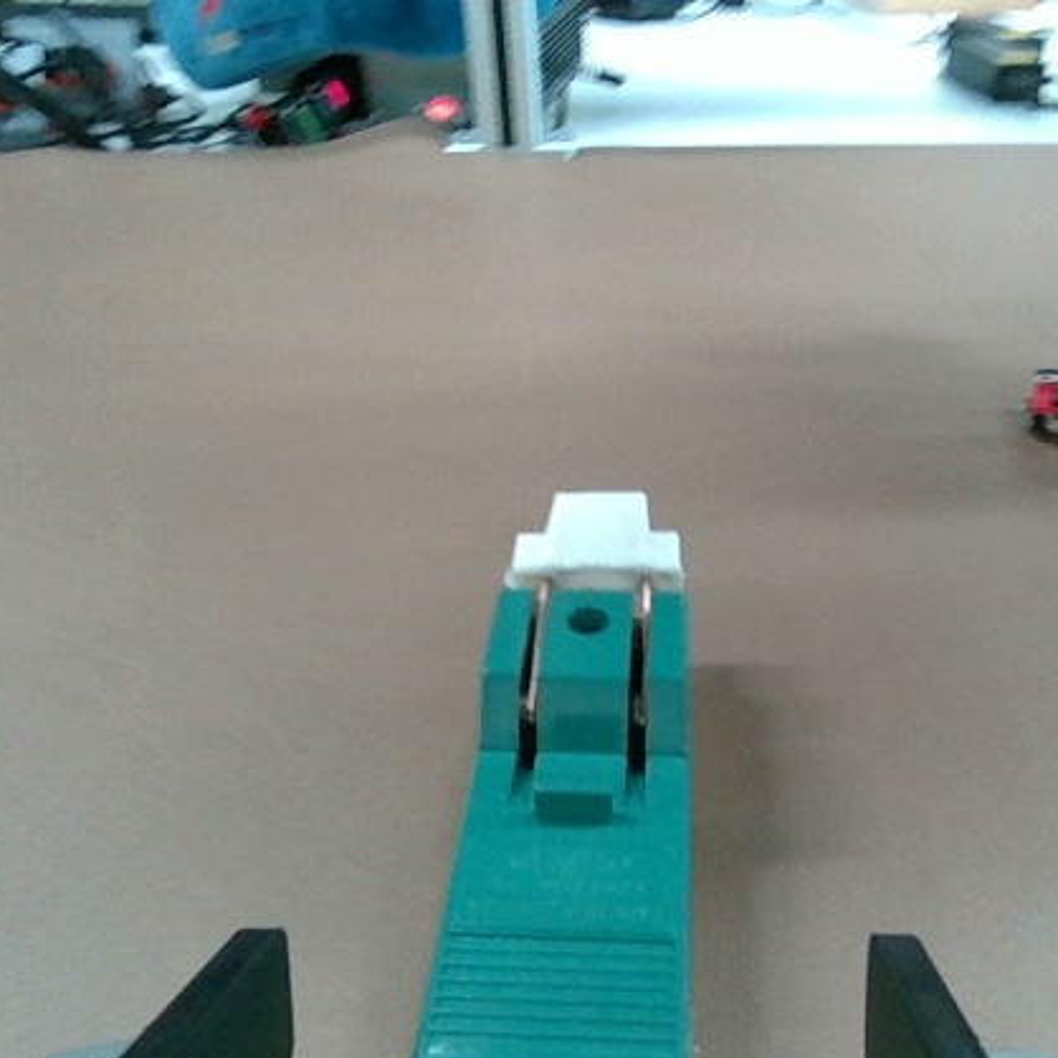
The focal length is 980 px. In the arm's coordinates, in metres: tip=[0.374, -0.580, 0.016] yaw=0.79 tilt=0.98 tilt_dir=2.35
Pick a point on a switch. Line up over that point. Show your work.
Switch: at (570, 887)
Going straight down, the gripper lands at: (579, 989)
Error right in the picture ≈ -0.001 m
Error up in the picture ≈ 0.014 m
Picture right, in the arm's axes = (cos(yaw), sin(yaw)) = (cos(0.79), sin(0.79)) = (0.704, 0.710)
Picture up, in the arm's axes = (-sin(yaw), cos(yaw)) = (-0.710, 0.704)
Move = error right · picture right + error up · picture up = -0.001 · (0.704, 0.710) + 0.014 · (-0.710, 0.704) = (-0.011, 0.009) m
Goal = tip + move = (0.374, -0.580) + (-0.011, 0.009) = (0.363, -0.571) m
Distance to move = √((-0.011)² + 0.009²) = 0.014 m
Lined up before moving (within 0.02 m)? 0.014 < 0.02, so yes
